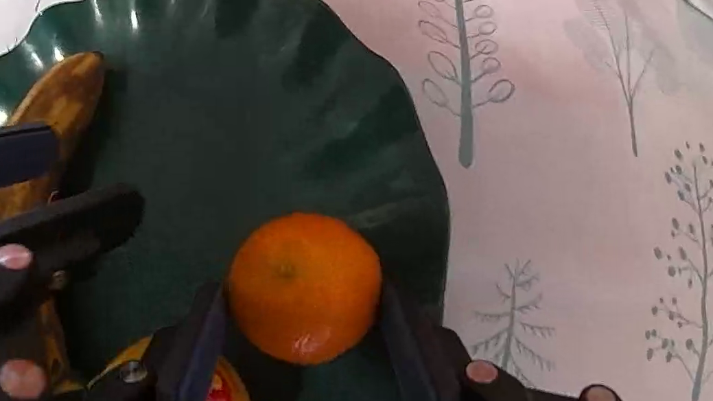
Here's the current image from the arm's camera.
If a cursor that belongs on the orange near (303,288) sat on the brown-spotted banana instead, which way would it be off, right or left?
left
If x-coordinates increased from the right edge toward the left edge, would the orange near (303,288) have a higher x-coordinate than the brown-spotted banana?
no
Which is nearer to bumping into the bottom border of the picture: the orange near (303,288) or the brown-spotted banana?
the orange
If you ran np.flipud on the photo, which side would the dark green scalloped plate near (234,95) appear on, left or right?
left
